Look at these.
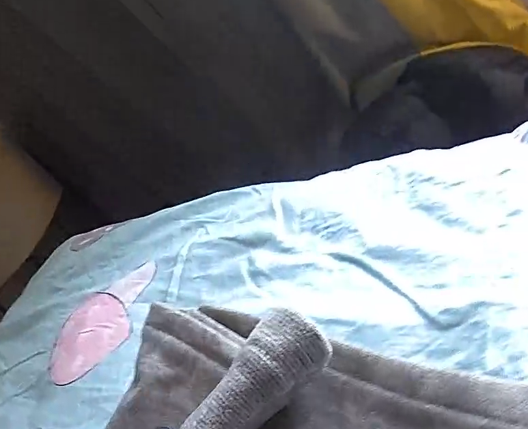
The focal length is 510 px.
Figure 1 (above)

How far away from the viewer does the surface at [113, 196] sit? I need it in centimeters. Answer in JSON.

{"estimate_cm": 159.6}

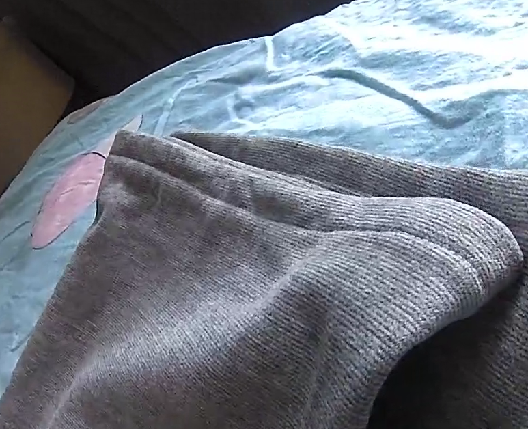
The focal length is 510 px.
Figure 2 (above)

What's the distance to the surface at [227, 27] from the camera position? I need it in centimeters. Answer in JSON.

{"estimate_cm": 114.3}

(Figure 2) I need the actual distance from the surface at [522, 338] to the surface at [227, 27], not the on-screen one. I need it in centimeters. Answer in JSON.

{"estimate_cm": 114.5}

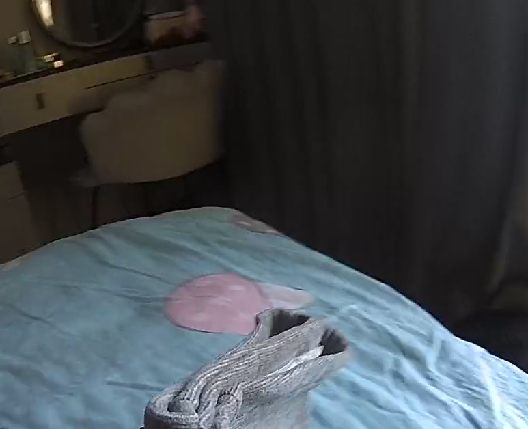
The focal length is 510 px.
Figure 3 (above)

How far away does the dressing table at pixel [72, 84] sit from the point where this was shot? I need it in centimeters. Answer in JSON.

{"estimate_cm": 144.7}

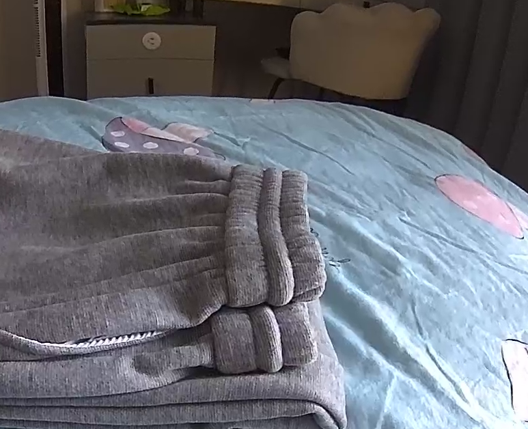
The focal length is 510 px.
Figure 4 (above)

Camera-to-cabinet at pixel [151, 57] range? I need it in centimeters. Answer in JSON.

{"estimate_cm": 147.0}

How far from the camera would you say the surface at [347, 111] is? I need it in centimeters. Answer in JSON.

{"estimate_cm": 73.3}

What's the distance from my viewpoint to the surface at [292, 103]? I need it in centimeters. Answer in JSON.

{"estimate_cm": 74.4}

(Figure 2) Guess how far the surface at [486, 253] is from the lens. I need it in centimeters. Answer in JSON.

{"estimate_cm": 10.3}

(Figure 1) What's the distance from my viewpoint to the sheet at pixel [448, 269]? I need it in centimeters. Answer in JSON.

{"estimate_cm": 23.7}

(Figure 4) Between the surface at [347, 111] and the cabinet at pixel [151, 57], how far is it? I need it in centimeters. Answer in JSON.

{"estimate_cm": 92.2}

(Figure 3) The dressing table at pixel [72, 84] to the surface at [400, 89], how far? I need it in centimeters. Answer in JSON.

{"estimate_cm": 94.6}

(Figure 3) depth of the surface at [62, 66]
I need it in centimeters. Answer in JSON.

{"estimate_cm": 144.3}

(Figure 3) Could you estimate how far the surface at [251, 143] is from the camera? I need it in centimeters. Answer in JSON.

{"estimate_cm": 165.0}

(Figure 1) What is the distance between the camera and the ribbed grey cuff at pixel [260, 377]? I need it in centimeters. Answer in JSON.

{"estimate_cm": 13.5}

